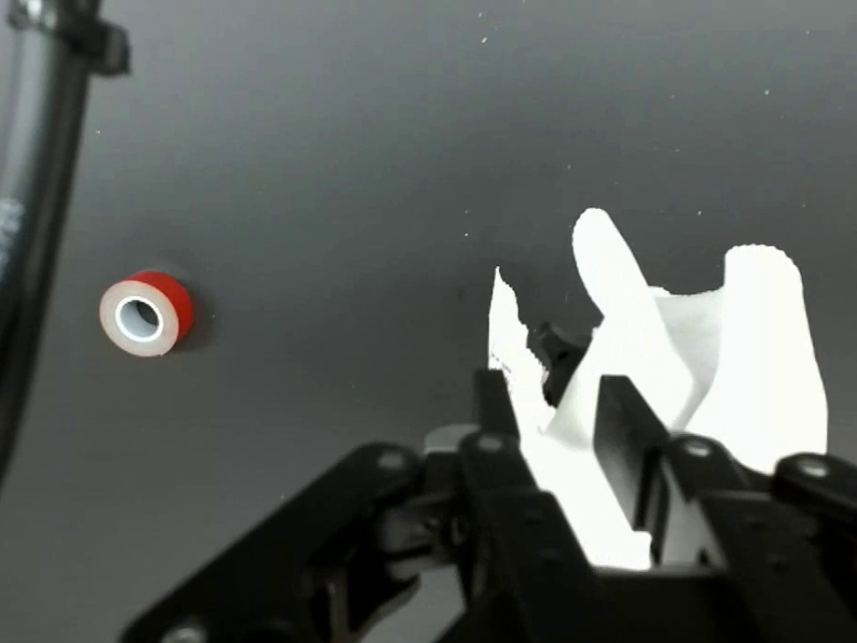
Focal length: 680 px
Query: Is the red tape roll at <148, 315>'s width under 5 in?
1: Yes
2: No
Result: 1
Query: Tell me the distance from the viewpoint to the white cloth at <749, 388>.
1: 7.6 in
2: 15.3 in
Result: 1
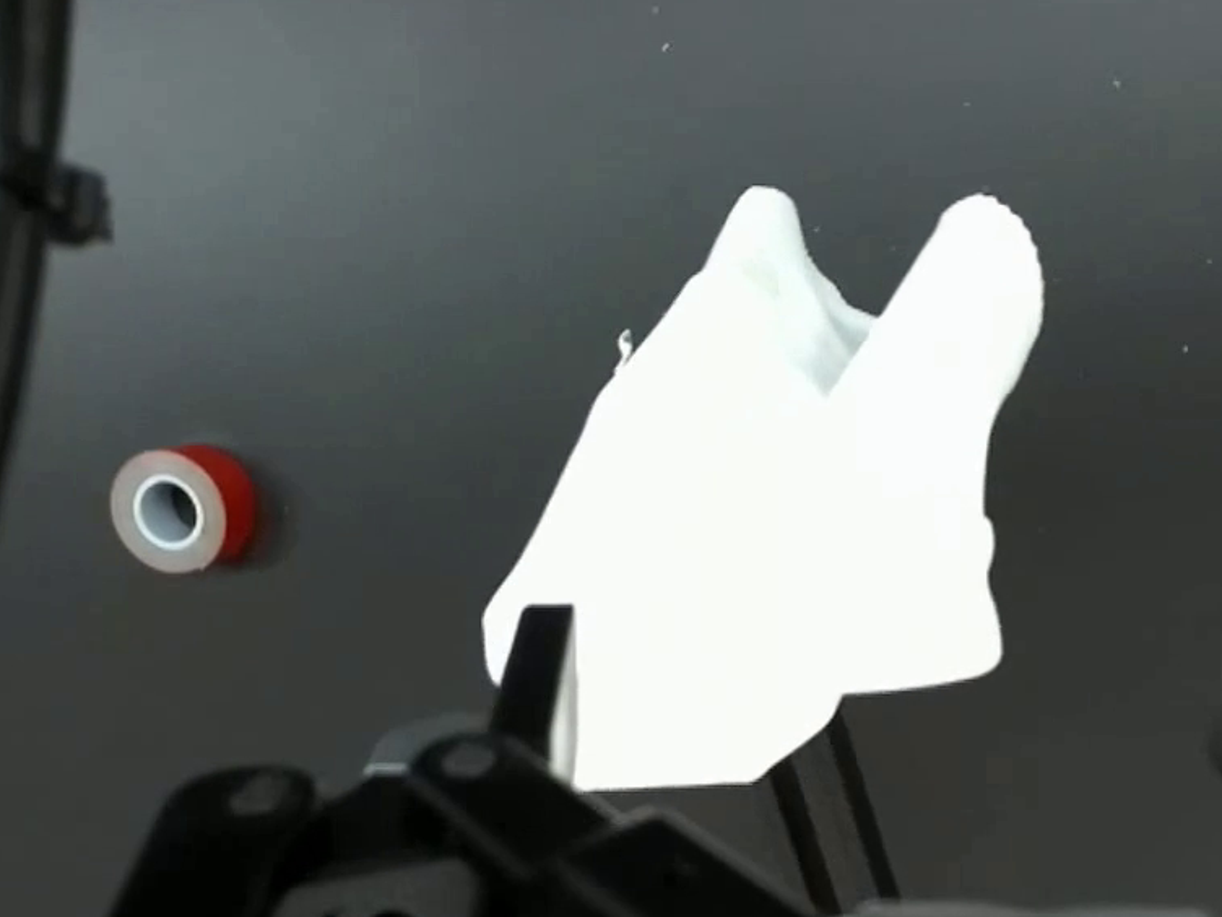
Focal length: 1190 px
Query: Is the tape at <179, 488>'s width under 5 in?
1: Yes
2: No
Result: 1
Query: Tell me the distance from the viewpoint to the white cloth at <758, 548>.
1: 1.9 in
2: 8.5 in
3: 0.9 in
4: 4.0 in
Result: 2
